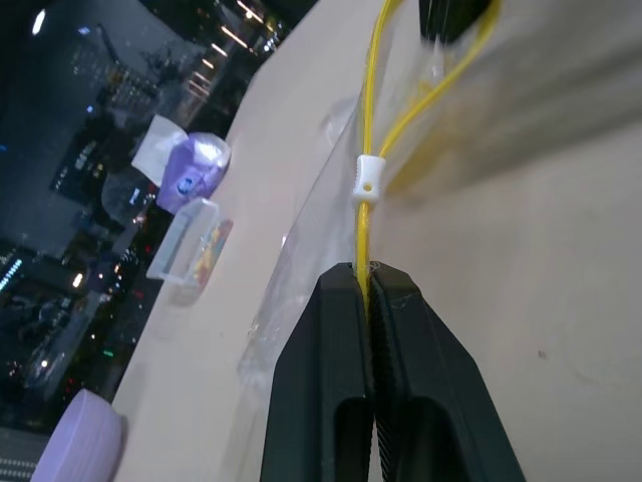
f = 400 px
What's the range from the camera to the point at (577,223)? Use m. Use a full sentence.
The point at (577,223) lies at roughly 0.132 m from the camera.

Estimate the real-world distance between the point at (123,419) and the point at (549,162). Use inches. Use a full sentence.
The actual distance between the point at (123,419) and the point at (549,162) is close to 18.1 in.

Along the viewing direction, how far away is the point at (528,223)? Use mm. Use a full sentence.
Along the camera's viewing axis, the point at (528,223) is 146 mm out.

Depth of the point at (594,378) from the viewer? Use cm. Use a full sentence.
The range from the camera to the point at (594,378) is 10.8 cm.

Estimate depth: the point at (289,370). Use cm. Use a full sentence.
The point at (289,370) sits 6.6 cm from the camera.

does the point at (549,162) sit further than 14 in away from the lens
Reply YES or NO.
NO

